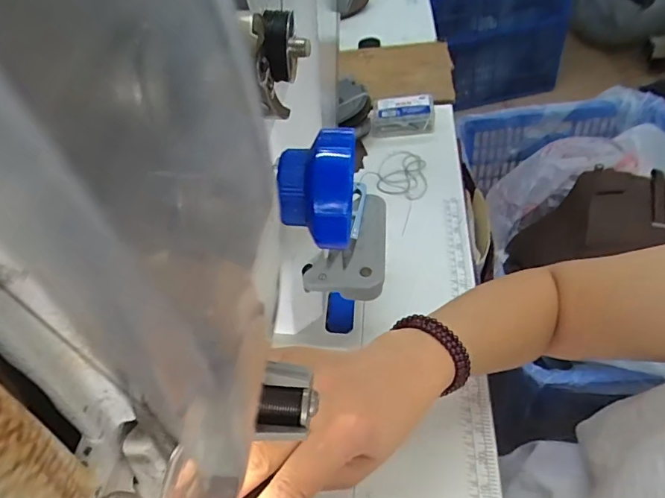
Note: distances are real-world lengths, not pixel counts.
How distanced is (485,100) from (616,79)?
21.22 inches

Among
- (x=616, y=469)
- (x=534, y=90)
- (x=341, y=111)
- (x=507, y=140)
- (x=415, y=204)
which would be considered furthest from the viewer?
(x=534, y=90)

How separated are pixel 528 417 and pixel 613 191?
0.329m

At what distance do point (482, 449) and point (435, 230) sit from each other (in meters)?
0.253

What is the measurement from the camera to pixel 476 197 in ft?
2.281

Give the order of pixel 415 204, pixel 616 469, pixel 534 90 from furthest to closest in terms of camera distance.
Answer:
pixel 534 90, pixel 415 204, pixel 616 469

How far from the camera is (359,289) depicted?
412 mm

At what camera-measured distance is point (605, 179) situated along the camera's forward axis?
666 millimetres

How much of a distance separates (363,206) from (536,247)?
37.5 cm

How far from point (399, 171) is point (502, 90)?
1.587 meters

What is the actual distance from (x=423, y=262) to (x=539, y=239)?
269 millimetres

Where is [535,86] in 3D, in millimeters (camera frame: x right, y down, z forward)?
(841, -672, 2017)

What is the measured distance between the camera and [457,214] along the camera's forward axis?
0.581 meters

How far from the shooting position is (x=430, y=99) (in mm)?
709

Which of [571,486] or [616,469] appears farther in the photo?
[571,486]

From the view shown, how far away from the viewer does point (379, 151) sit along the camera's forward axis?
2.264 feet

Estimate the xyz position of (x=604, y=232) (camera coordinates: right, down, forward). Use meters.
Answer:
(0.379, -0.023, 0.679)

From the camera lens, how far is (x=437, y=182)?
0.621 metres

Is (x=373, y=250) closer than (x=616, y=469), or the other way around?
(x=616, y=469)

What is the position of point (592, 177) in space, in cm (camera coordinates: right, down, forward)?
(36.1, -9.9, 67.6)

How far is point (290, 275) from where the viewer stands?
0.437 metres

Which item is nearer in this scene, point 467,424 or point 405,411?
point 405,411

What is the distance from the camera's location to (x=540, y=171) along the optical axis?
29.99 inches
